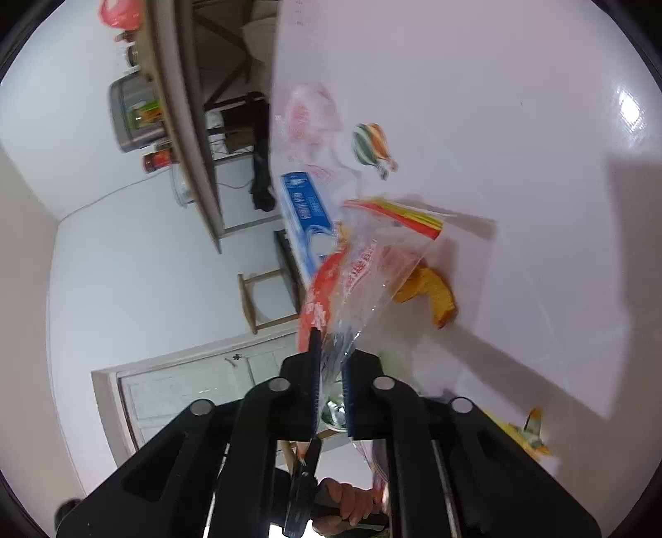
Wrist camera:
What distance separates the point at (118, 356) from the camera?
Somewhere near 1.28 meters.
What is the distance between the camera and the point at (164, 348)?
About 1.39 meters.
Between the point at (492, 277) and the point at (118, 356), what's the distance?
Just about 2.03 meters.
